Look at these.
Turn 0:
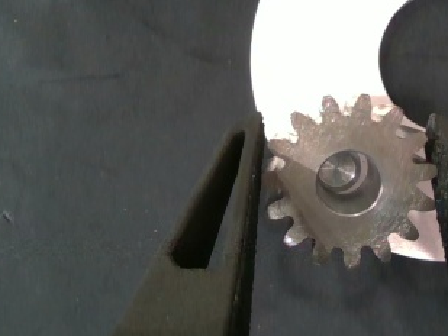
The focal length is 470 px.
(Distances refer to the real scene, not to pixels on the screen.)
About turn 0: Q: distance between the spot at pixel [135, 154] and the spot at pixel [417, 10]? 0.110 meters
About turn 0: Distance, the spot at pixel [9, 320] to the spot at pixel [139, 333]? 0.136 meters
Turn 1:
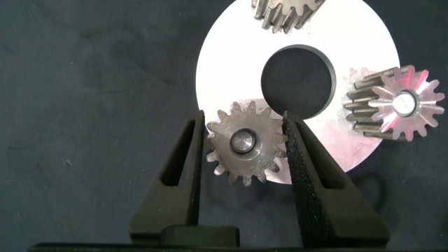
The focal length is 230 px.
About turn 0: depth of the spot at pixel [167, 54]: 0.168 meters
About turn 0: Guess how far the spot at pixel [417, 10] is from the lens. 0.150 meters
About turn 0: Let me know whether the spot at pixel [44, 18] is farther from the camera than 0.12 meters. yes
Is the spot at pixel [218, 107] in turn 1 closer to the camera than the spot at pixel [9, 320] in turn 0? yes
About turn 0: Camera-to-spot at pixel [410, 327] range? 0.163 meters
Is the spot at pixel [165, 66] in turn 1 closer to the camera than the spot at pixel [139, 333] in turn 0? no
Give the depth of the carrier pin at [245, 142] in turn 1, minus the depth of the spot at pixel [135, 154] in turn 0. -0.053 meters
